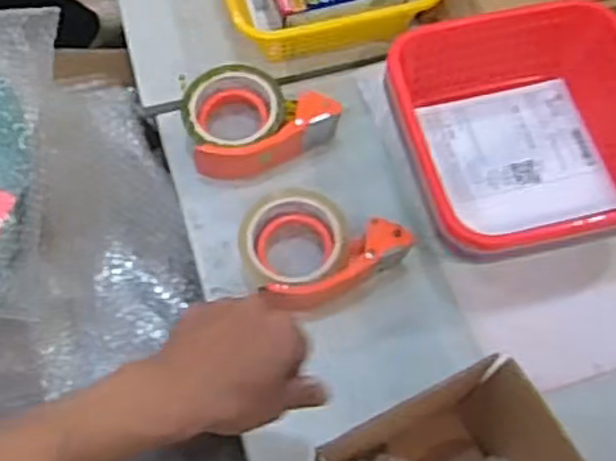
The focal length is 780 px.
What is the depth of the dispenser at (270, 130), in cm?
77.2
